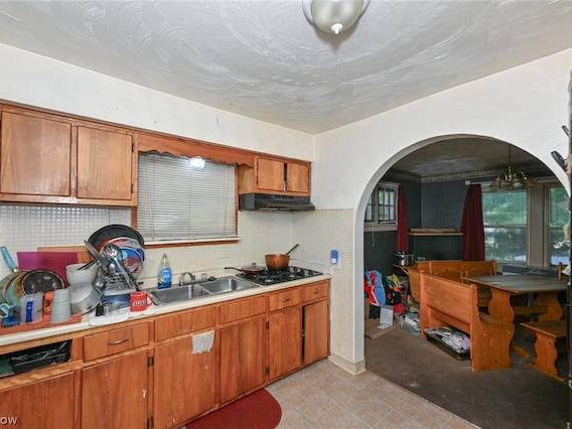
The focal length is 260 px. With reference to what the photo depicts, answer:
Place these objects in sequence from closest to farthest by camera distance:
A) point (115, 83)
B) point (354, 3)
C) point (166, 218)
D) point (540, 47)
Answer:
point (354, 3) < point (540, 47) < point (115, 83) < point (166, 218)

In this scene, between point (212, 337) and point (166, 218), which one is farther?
point (166, 218)

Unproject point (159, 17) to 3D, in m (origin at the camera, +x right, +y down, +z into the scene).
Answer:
(-0.62, -0.97, 1.27)

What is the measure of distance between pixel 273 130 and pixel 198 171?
0.88 metres

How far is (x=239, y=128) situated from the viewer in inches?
97.3

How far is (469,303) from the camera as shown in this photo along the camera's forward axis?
8.90 feet

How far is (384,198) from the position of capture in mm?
4885

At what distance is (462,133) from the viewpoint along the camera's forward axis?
1.92 meters

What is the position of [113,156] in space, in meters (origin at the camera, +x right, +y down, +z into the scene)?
(-1.24, -0.41, 1.84)

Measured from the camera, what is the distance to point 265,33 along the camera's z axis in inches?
54.4

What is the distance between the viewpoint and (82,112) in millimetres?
1686

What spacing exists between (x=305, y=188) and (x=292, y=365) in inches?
71.4

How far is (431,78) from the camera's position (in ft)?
6.01

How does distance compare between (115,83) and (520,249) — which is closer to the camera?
(115,83)

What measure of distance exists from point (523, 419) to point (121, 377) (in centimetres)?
286

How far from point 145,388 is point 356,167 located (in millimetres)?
2444

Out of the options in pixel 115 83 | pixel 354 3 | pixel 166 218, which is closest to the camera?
pixel 354 3

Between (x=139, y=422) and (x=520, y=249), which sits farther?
(x=520, y=249)

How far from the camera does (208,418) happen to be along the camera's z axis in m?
1.93

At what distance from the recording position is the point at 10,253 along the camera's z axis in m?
1.69

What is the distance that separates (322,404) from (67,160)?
8.47ft

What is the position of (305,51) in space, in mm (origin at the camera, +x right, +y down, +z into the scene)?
(112, -943, 1520)

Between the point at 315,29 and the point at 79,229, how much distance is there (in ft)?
6.84
